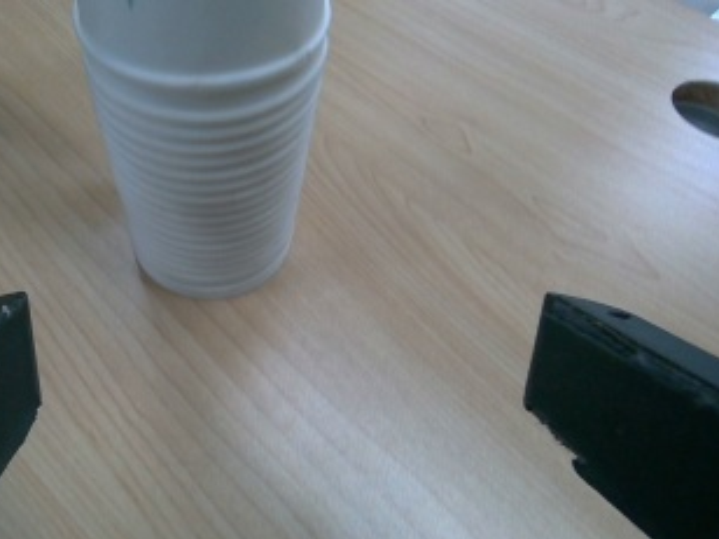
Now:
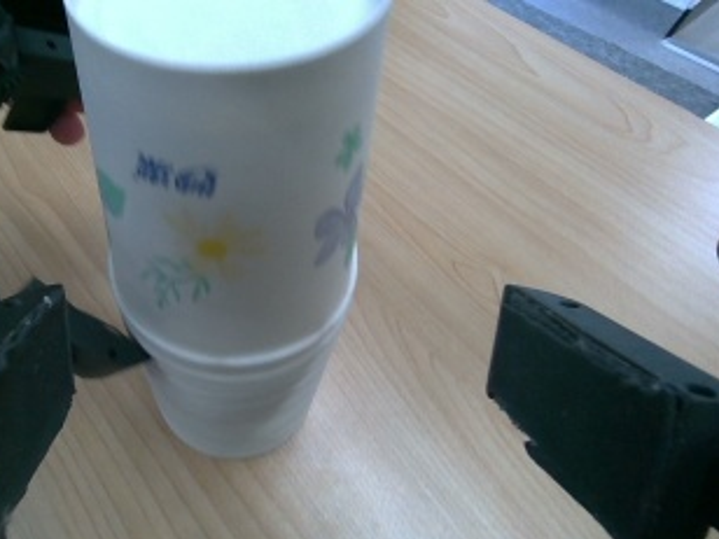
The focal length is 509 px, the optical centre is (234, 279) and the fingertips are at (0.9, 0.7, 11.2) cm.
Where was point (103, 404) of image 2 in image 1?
[73, 256]
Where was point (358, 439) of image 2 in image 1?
[341, 275]
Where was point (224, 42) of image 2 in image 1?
out of view
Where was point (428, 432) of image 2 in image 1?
[409, 264]
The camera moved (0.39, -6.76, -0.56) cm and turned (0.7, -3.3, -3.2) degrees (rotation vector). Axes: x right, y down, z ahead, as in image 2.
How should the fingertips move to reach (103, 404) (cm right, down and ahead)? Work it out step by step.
Same point in image 1: (73, 256)
Lens distortion: small
Corrected for the turn = (73, 256) rotated by (-0.7, 3.3, 3.2) degrees = (106, 255)
Parallax in y = 255 - 404 = -149 px
Pixels from centre = 255 - 279 = -24 px
Depth = (focal length * move down - pixels from centre * move ahead) / parallax = (509 * (-6.76) - (-24) * (-0.56)) / (-149) = (-3440.84 - 13.44) / (-149) = -3454.28 / (-149) = 23.2 cm
Right of the camera = (x - centre x) * depth / focal length = (103 - 234) * 23.2 / 509 = -6.0 cm
Down from the camera = (y - centre y) * depth / focal length = (404 - 279) * 23.2 / 509 = 5.7 cm
From the fingertips = (right, down, depth) - fingertips = (-6.0, 5.7, 23.2) - (0.9, 0.7, 11.2) = (-6.9, 5.0, 12.0) cm
Would closing now pinch that exact spot? no
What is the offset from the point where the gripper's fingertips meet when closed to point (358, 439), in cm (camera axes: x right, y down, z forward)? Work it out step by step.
Same point in image 1: (341, 275)
Lens distortion: small
Corrected for the turn = (341, 275) rotated by (-0.7, 3.3, 3.2) degrees = (372, 288)
Parallax in y = 288 - 439 = -151 px
Pixels from centre = 288 - 279 = 9 px
Depth = (focal length * move down - pixels from centre * move ahead) / parallax = (509 * (-6.76) - 9 * (-0.56)) / (-151) = (-3440.84 - (-5.04)) / (-151) = -3435.8 / (-151) = 22.8 cm
Right of the camera = (x - centre x) * depth / focal length = (358 - 234) * 22.8 / 509 = 5.6 cm
Down from the camera = (y - centre y) * depth / focal length = (439 - 279) * 22.8 / 509 = 7.2 cm
From the fingertips = (right, down, depth) - fingertips = (5.6, 7.2, 22.8) - (0.9, 0.7, 11.2) = (4.7, 6.5, 11.6) cm
Would closing now pinch that exact spot? no
